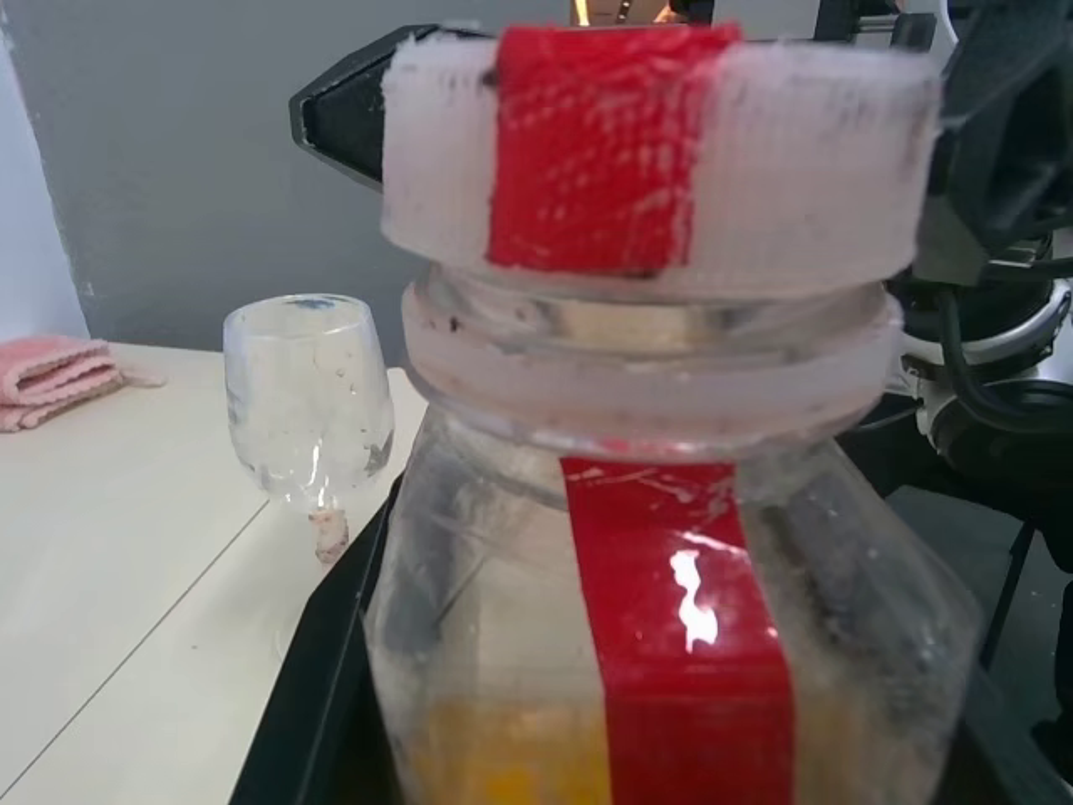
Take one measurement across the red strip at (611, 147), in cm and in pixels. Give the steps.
Physical span ≈ 1.7 cm
Edges: (496, 142), (694, 151)
Apparent span = √((694 - 496)² + (151 - 142)²) = 198 px
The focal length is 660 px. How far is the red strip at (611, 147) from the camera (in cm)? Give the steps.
Distance = focal length · physical span / apparent span = 660 · 1.7 / 198 = 5.7 cm
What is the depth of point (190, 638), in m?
0.333
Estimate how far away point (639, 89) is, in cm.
5.4
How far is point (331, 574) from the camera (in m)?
0.073
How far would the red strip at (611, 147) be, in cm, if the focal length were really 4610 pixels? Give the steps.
Distance = focal length · physical span / apparent span = 4610 · 1.7 / 198 = 39.6 cm
